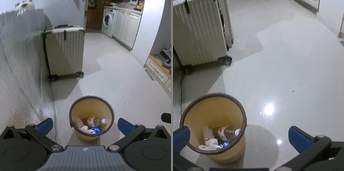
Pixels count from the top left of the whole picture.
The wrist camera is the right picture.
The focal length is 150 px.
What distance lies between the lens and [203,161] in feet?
2.090

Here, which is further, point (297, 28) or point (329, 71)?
point (297, 28)

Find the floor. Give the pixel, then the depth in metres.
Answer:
(308, 70), 1.022 metres

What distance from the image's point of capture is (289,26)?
146.1cm

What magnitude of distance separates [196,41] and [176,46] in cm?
14.3

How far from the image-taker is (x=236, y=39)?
1.322 meters

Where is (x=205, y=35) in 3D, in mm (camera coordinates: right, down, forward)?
(-318, -316, 870)

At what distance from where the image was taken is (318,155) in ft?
0.237

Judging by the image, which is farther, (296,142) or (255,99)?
(255,99)

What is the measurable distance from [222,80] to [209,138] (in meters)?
0.467

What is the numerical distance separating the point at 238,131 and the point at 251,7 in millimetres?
1781

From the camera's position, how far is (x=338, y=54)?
1142mm

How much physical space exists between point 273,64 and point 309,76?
0.267m

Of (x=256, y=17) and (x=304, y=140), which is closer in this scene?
(x=304, y=140)

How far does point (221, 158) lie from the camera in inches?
21.99

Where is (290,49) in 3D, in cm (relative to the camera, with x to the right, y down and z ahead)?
(26.0, -28.2, 118.3)

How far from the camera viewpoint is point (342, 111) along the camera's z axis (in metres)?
0.796

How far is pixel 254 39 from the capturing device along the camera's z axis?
130.5cm
